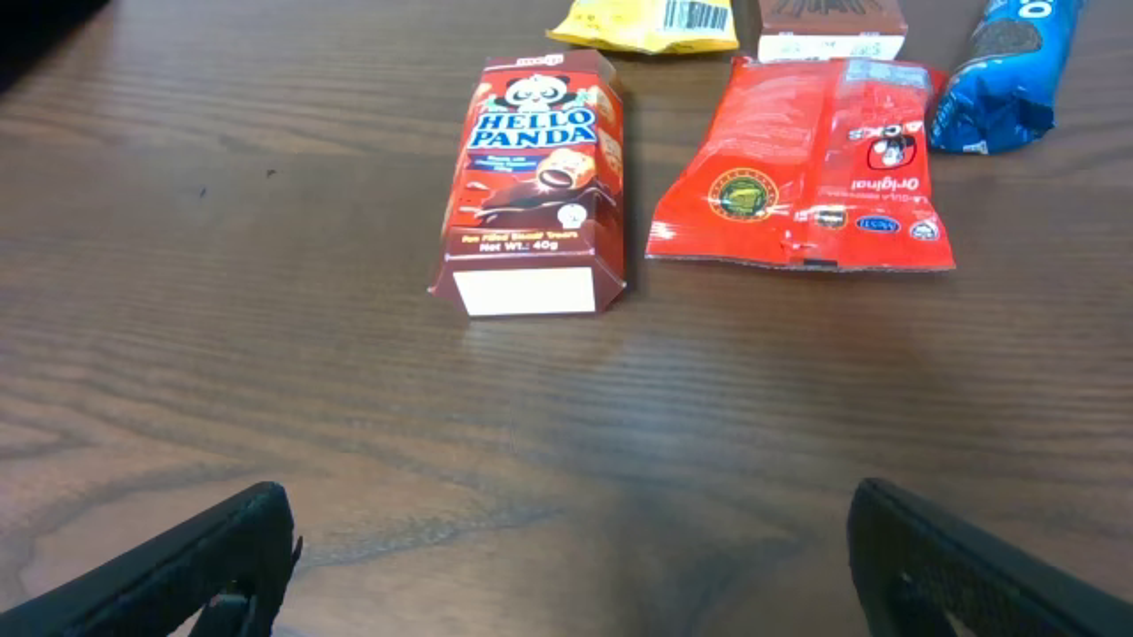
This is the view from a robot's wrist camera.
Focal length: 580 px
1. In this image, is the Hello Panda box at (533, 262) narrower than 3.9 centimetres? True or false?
False.
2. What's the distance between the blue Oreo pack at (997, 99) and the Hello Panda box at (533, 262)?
225 millimetres.
